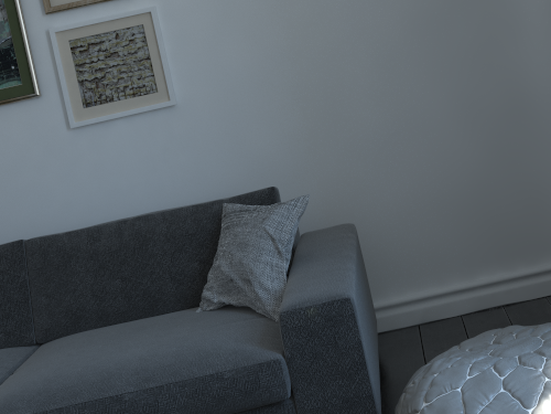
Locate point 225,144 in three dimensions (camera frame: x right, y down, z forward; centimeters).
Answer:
(-20, -25, 396)

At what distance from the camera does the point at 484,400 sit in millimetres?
2280

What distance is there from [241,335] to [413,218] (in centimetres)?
113

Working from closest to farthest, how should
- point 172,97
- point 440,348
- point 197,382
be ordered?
point 197,382 → point 440,348 → point 172,97

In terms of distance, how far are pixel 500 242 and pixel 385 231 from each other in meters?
0.47

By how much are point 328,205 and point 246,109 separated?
51cm

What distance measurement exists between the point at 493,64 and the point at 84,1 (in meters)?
1.66

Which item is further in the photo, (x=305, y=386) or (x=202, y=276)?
(x=202, y=276)

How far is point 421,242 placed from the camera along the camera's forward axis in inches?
156

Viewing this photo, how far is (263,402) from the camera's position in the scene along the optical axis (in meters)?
2.89

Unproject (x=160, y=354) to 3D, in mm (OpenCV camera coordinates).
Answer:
(-336, 427, 3065)

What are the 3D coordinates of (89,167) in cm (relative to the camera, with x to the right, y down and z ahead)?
(-74, -17, 403)

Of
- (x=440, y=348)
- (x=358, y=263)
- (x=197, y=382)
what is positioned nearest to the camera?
(x=197, y=382)

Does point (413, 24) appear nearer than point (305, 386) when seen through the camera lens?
No

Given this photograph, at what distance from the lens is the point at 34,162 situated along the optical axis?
404 centimetres

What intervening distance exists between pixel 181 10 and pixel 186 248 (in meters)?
0.96

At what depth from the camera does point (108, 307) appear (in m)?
3.64

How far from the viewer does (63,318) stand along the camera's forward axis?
3676 mm

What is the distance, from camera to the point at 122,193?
4036mm

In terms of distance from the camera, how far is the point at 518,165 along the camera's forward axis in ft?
12.7

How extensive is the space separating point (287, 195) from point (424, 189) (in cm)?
56

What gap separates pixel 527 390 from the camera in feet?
7.38

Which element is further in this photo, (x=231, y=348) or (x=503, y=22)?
(x=503, y=22)
